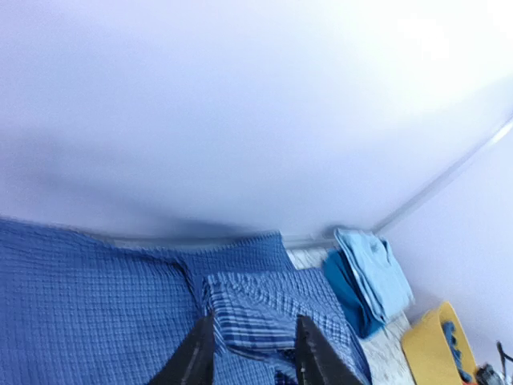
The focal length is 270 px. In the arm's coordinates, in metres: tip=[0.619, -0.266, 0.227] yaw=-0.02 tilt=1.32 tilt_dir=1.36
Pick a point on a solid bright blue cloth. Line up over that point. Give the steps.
Solid bright blue cloth: pixel (94, 312)
Going straight down, the gripper lands at: (127, 367)
Error right in the picture ≈ -0.047 m
Error up in the picture ≈ 0.049 m
Picture right, in the arm's axes = (cos(yaw), sin(yaw)) = (cos(-0.02), sin(-0.02)) = (1.000, -0.020)
Picture up, in the arm's axes = (-sin(yaw), cos(yaw)) = (0.020, 1.000)
Move = error right × picture right + error up × picture up = -0.047 × (1.000, -0.020) + 0.049 × (0.020, 1.000) = (-0.046, 0.050) m
New position = tip + move = (0.619, -0.266) + (-0.046, 0.050) = (0.573, -0.216) m
Length of the move = √((-0.046)² + 0.050²) = 0.068 m
Lined up before moving (within 0.02 m)? 0.068 ≥ 0.02, so no
